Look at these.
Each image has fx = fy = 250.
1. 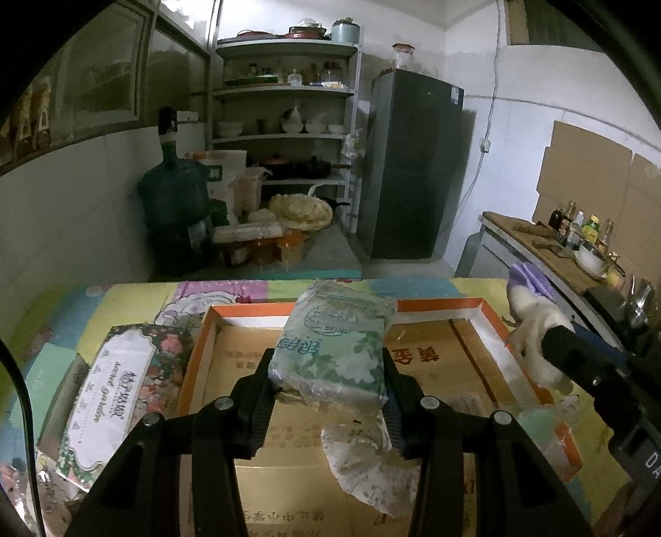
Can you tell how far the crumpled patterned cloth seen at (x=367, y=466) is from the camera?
12.0 centimeters.
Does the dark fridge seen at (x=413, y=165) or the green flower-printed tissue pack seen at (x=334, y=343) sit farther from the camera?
The dark fridge.
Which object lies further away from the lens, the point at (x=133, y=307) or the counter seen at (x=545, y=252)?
The counter seen at (x=545, y=252).
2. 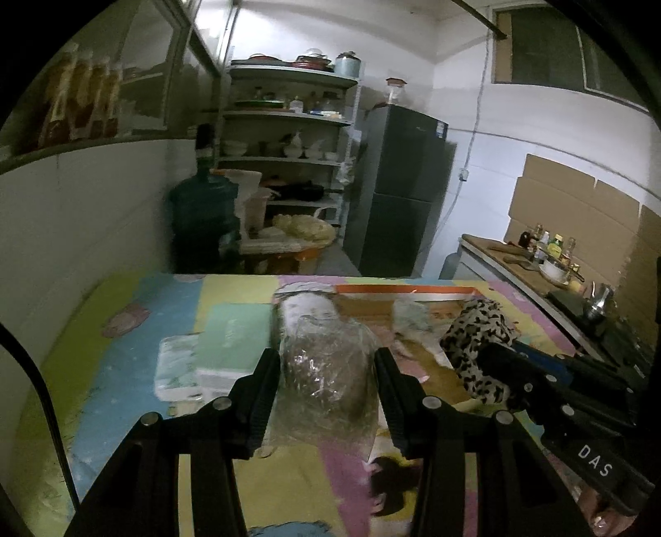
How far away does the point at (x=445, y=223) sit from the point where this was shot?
205.9 centimeters.
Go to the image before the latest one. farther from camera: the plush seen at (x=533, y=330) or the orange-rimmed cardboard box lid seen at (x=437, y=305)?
The orange-rimmed cardboard box lid.
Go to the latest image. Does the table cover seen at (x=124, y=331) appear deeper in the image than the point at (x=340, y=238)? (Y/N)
N.
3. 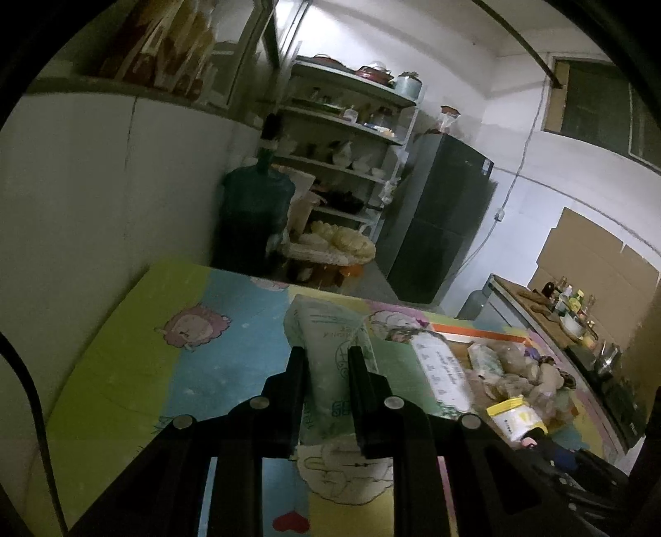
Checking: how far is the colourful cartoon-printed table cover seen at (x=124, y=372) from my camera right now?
18.4 centimeters.
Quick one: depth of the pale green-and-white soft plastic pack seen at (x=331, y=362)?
11.3 centimeters.
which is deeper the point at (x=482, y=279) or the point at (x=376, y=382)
The point at (x=482, y=279).
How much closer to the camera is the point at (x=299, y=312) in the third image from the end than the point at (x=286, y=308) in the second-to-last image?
15.2 centimeters.
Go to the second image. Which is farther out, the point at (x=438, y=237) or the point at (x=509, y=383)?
The point at (x=438, y=237).
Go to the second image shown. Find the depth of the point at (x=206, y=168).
79.0 centimeters.
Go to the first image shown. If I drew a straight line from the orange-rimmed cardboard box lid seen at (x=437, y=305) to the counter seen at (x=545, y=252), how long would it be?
82.2 centimeters.
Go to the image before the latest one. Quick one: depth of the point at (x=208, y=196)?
80.8 centimeters.
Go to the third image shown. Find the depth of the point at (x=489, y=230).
185.8 centimeters.
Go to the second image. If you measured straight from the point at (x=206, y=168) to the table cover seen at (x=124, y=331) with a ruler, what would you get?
74.7 centimeters.
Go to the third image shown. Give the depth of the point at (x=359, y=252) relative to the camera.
125.9 centimeters.
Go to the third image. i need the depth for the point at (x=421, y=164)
175.1 centimeters.
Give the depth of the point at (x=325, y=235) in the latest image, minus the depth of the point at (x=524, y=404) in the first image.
123.3 centimeters.
